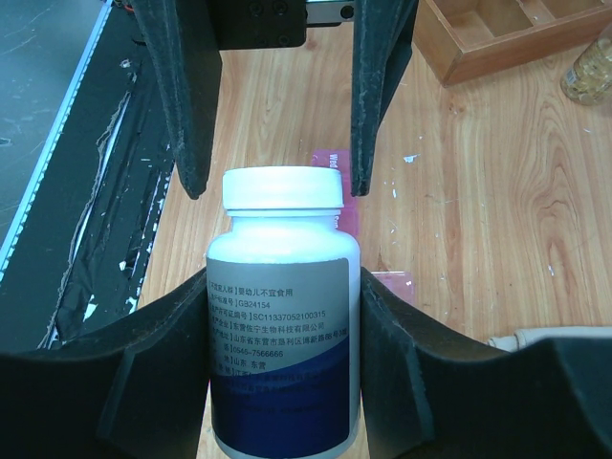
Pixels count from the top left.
depth of pixel x=570, y=106 Answer: 39.0 centimetres
depth of pixel x=417, y=255 Answer: 32.8 centimetres
depth of pixel x=352, y=193 Answer: 12.2 centimetres
depth of pixel x=77, y=323 Answer: 30.0 centimetres
